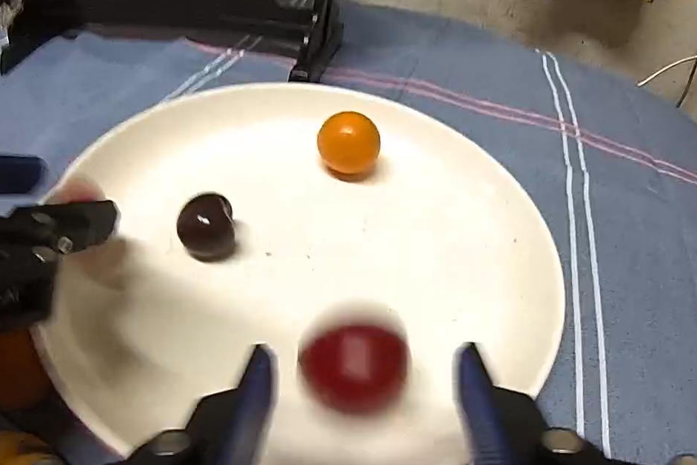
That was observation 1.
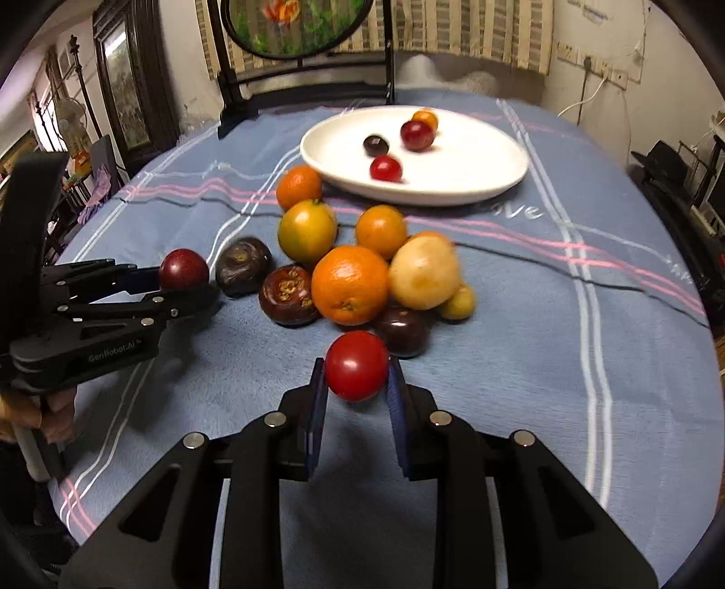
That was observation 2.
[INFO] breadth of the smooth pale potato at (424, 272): 3.7 cm
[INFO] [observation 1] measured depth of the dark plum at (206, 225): 20.2 cm
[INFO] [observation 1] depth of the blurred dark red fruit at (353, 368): 15.1 cm
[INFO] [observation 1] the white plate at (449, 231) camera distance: 24.8 cm
